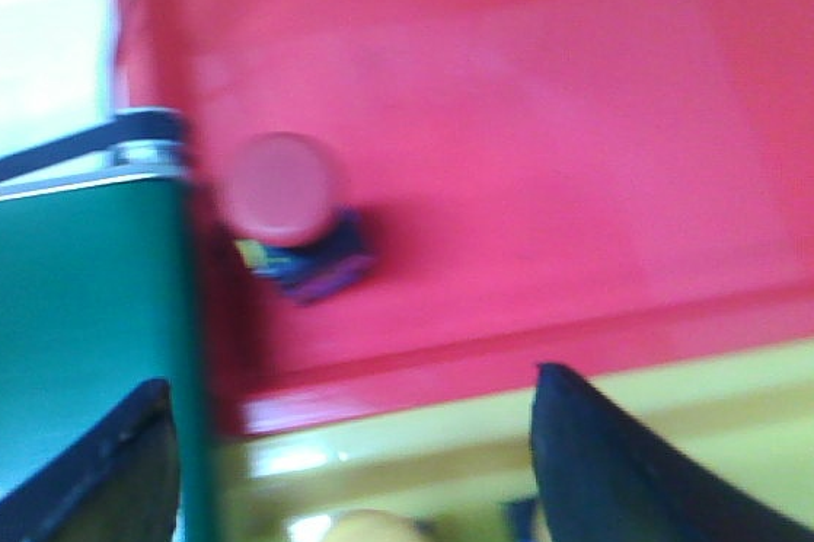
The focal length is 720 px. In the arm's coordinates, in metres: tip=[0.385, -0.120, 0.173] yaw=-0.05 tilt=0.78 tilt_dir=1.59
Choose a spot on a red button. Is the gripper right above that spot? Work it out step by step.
Red button: at (290, 210)
Spot straight below the gripper: (393, 493)
Gap right in the image ≈ -0.026 m
Gap up in the image ≈ 0.076 m
Image right, in the arm's axes = (cos(yaw), sin(yaw)) = (cos(-0.05), sin(-0.05)) = (0.999, -0.050)
Image up, in the arm's axes = (-sin(yaw), cos(yaw)) = (0.050, 0.999)
Move = gap right × image right + gap up × image up = -0.026 × (0.999, -0.050) + 0.076 × (0.050, 0.999) = (-0.022, 0.077) m
Goal = tip + move = (0.385, -0.120) + (-0.022, 0.077) = (0.363, -0.043) m
Length of the move = √((-0.022)² + 0.077²) = 0.080 m
Lined up (within 0.02 m)? 0.080 ≥ 0.02, so no
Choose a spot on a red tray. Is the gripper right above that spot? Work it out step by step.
Red tray: at (540, 117)
Spot straight below the gripper: (393, 493)
Gap right in the image ≈ 0.070 m
Gap up in the image ≈ 0.151 m
Image right, in the arm's axes = (cos(yaw), sin(yaw)) = (cos(-0.05), sin(-0.05)) = (0.999, -0.050)
Image up, in the arm's axes = (-sin(yaw), cos(yaw)) = (0.050, 0.999)
Move = gap right × image right + gap up × image up = 0.070 × (0.999, -0.050) + 0.151 × (0.050, 0.999) = (0.077, 0.147) m
Goal = tip + move = (0.385, -0.120) + (0.077, 0.147) = (0.462, 0.027) m
Length of the move = √(0.077² + 0.147²) = 0.166 m
Lined up (within 0.02 m)? 0.166 ≥ 0.02, so no
